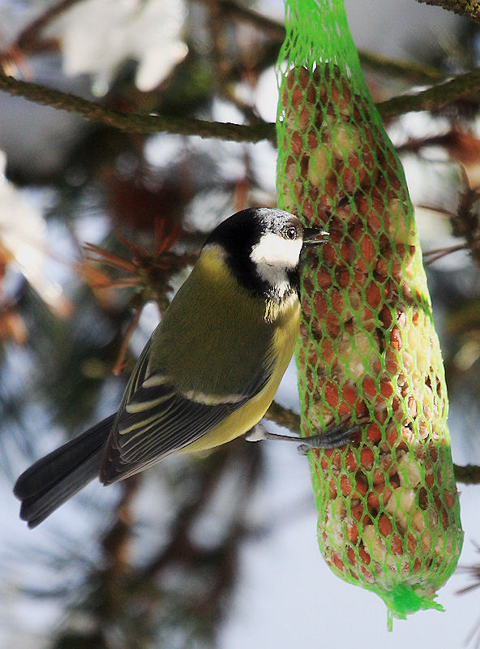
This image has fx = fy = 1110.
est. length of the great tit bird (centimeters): 13
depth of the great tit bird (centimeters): 36
